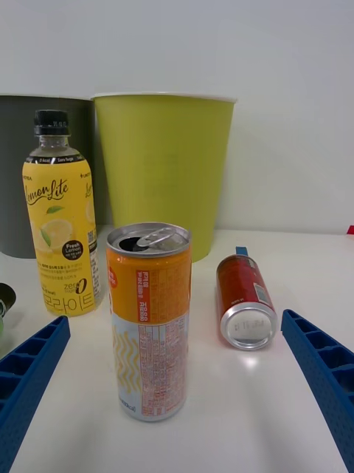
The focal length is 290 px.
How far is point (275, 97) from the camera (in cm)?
48.2
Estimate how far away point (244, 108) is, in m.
0.49
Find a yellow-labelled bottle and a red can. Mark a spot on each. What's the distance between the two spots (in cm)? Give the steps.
Yellow-labelled bottle: pixel (61, 214), depth ≈ 27.0 cm
Red can: pixel (243, 301), depth ≈ 25.6 cm
Offset across the image ≈ 18.4 cm
Depth offset = 27.0 − 25.6 = 1.4 cm
Distance = √(offset across the image² + depth offset²) = √(18.4² + 1.4²) = 18.5 cm
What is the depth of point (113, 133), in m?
0.36
